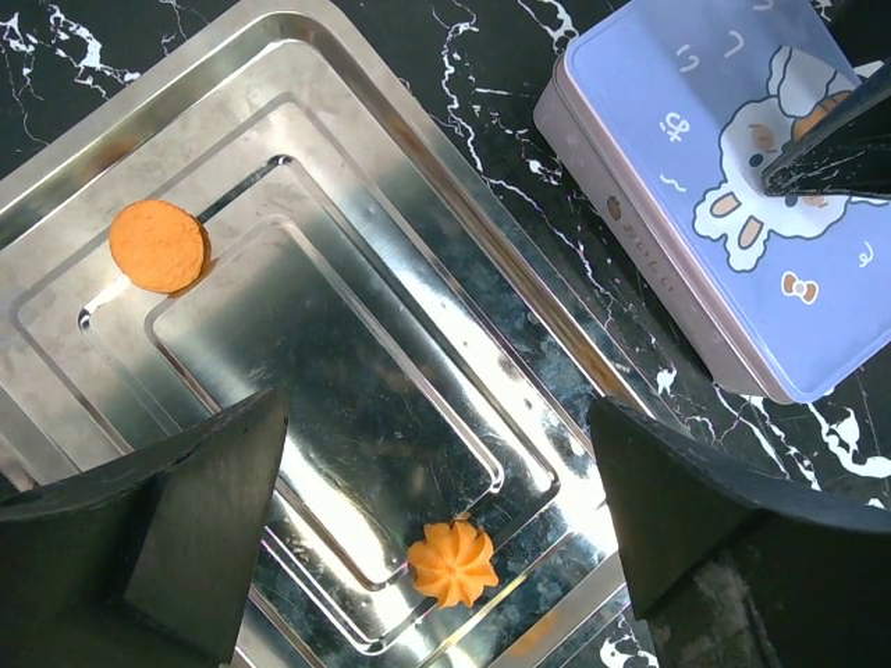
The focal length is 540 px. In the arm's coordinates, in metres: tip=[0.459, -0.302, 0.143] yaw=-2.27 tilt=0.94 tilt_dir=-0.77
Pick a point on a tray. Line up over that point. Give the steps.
Tray: pixel (369, 281)
Where the gripper would land: (417, 394)
Error right in the picture ≈ -0.025 m
Error up in the picture ≈ 0.056 m
Picture right, in the arm's axes = (cos(yaw), sin(yaw)) = (cos(-2.27), sin(-2.27)) = (-0.644, -0.765)
Picture up, in the arm's axes = (-sin(yaw), cos(yaw)) = (0.765, -0.644)
Move = error right × picture right + error up × picture up = -0.025 × (-0.644, -0.765) + 0.056 × (0.765, -0.644) = (0.059, -0.017) m
Goal = tip + move = (0.459, -0.302) + (0.059, -0.017) = (0.518, -0.319) m
Distance to move = √(0.059² + (-0.017)²) = 0.061 m
Lined up to begin with (within 0.02 m)? 0.061 ≥ 0.02, so no
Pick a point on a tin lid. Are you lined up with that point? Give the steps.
Tin lid: pixel (700, 91)
Where the gripper would land: (417, 394)
Error right in the picture ≈ 0.118 m
Error up in the picture ≈ 0.135 m
Picture right, in the arm's axes = (cos(yaw), sin(yaw)) = (cos(-2.27), sin(-2.27)) = (-0.644, -0.765)
Picture up, in the arm's axes = (-sin(yaw), cos(yaw)) = (0.765, -0.644)
Move = error right × picture right + error up × picture up = 0.118 × (-0.644, -0.765) + 0.135 × (0.765, -0.644) = (0.027, -0.177) m
Goal = tip + move = (0.459, -0.302) + (0.027, -0.177) = (0.486, -0.479) m
Distance to move = √(0.027² + (-0.177)²) = 0.179 m
Lined up (within 0.02 m)? 0.179 ≥ 0.02, so no
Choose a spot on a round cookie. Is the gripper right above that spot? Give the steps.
Round cookie: pixel (156, 242)
Where the gripper would land: (417, 394)
Error right in the picture ≈ -0.126 m
Error up in the picture ≈ 0.070 m
Picture right, in the arm's axes = (cos(yaw), sin(yaw)) = (cos(-2.27), sin(-2.27)) = (-0.644, -0.765)
Picture up, in the arm's axes = (-sin(yaw), cos(yaw)) = (0.765, -0.644)
Move = error right × picture right + error up × picture up = -0.126 × (-0.644, -0.765) + 0.070 × (0.765, -0.644) = (0.135, 0.051) m
Goal = tip + move = (0.459, -0.302) + (0.135, 0.051) = (0.594, -0.251) m
Distance to move = √(0.135² + 0.051²) = 0.144 m
Lined up (within 0.02 m)? 0.144 ≥ 0.02, so no
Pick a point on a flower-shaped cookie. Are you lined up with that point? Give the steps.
Flower-shaped cookie: pixel (450, 562)
Where the gripper would land: (417, 394)
Error right in the picture ≈ 0.017 m
Error up in the picture ≈ -0.081 m
Picture right, in the arm's axes = (cos(yaw), sin(yaw)) = (cos(-2.27), sin(-2.27)) = (-0.644, -0.765)
Picture up, in the arm's axes = (-sin(yaw), cos(yaw)) = (0.765, -0.644)
Move = error right × picture right + error up × picture up = 0.017 × (-0.644, -0.765) + (-0.081) × (0.765, -0.644) = (-0.073, 0.039) m
Goal = tip + move = (0.459, -0.302) + (-0.073, 0.039) = (0.386, -0.263) m
Distance to move = √((-0.073)² + 0.039²) = 0.083 m
Lined up (within 0.02 m)? 0.083 ≥ 0.02, so no
